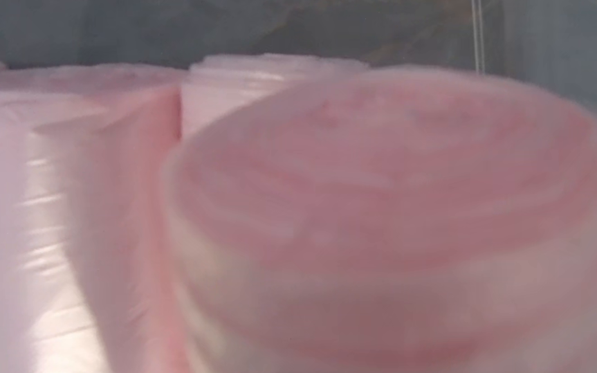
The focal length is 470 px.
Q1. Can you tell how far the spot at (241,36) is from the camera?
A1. roughly 13 centimeters

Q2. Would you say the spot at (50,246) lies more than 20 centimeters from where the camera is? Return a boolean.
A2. false

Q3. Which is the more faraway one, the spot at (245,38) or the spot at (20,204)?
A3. the spot at (245,38)

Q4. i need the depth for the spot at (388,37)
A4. roughly 12 centimeters

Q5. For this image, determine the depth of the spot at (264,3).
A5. roughly 13 centimeters

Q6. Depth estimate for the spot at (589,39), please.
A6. roughly 11 centimeters

